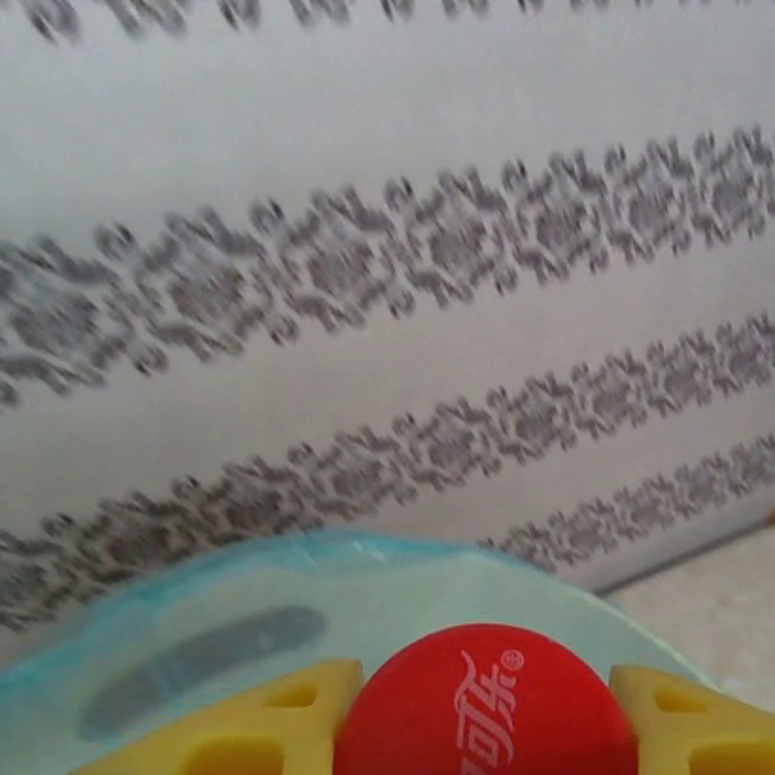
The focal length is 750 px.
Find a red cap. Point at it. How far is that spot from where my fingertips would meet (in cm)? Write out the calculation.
Where the fingertips would meet: pixel (485, 708), depth ≈ 9.4 cm
Red cap: pixel (484, 766), depth ≈ 7.2 cm
Forward = object depth − fingertip depth = 7.2 − 9.4 = -2.2 cm
Right of the fingertips ≈ 0.0 cm
Down from the fingertips ≈ -0.2 cm
Distance = √(forward² + right² + down²) = √((-2.2)² + 0.0² + (-0.2)²) = 2.2 cm
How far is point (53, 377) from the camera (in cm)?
30.7
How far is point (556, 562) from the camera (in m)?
0.586
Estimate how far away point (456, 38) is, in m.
0.302
